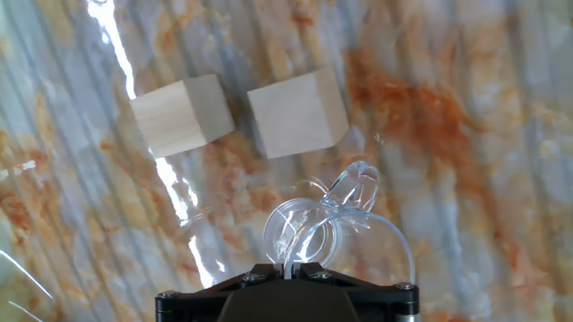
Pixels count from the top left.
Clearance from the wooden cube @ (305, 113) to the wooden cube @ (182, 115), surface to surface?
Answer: Approximately 2 inches.
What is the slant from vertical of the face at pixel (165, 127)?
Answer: Approximately 89°.
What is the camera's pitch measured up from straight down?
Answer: Approximately 26°.
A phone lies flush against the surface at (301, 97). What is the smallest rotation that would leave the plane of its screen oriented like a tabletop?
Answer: Approximately 1°.
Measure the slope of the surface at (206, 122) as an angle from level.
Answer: Approximately 90°.
